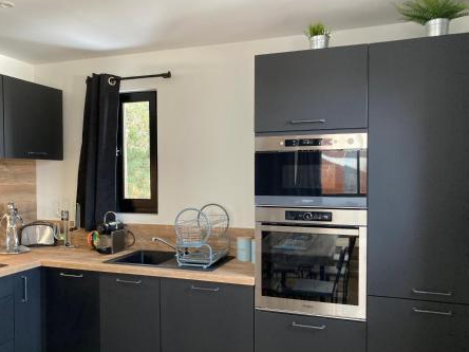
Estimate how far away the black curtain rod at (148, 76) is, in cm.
305.3
